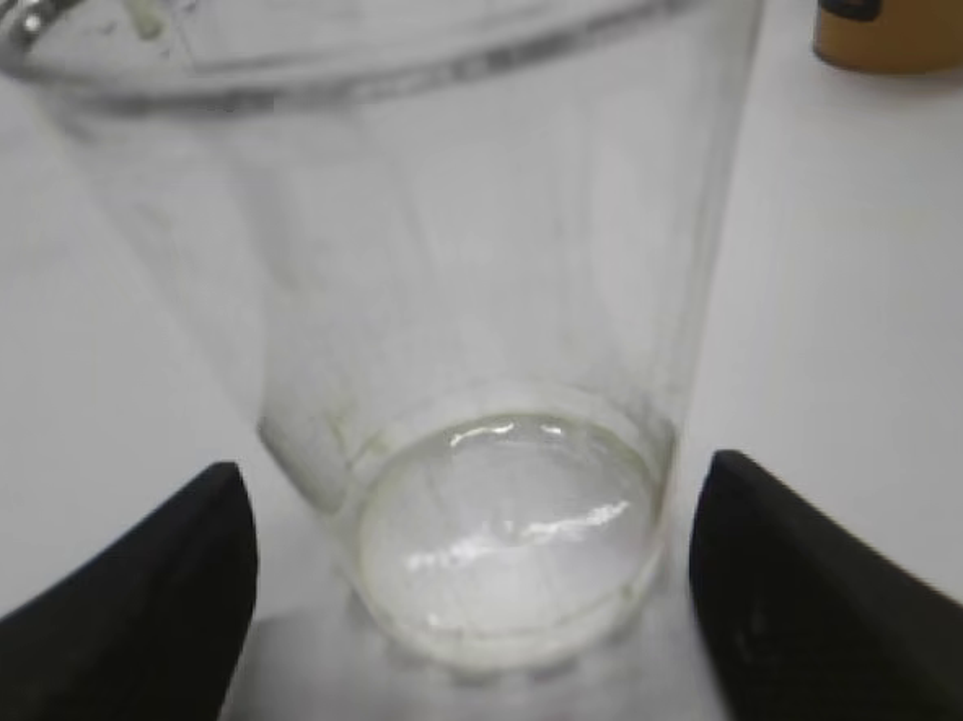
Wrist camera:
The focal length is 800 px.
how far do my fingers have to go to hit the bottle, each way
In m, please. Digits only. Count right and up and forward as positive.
(+0.117, +0.062, +0.146)
